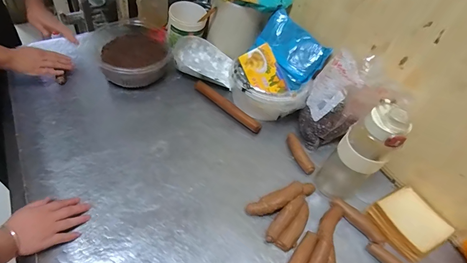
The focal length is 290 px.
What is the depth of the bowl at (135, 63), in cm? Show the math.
Edges: (99, 59), (169, 59)
Real span ≈ 21.5 cm
Span in the image = 169 − 99 = 70 px
Depth = focal length × real span / span in the image = 290 × 21.5 / 70 = 89.1 cm
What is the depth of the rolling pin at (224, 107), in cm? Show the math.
Edges: (195, 82), (260, 130)
Real span ≈ 22.9 cm
Span in the image = √((260 − 195)² + (130 − 82)²) = 81 px
Depth = focal length × real span / span in the image = 290 × 22.9 / 81 = 82.0 cm
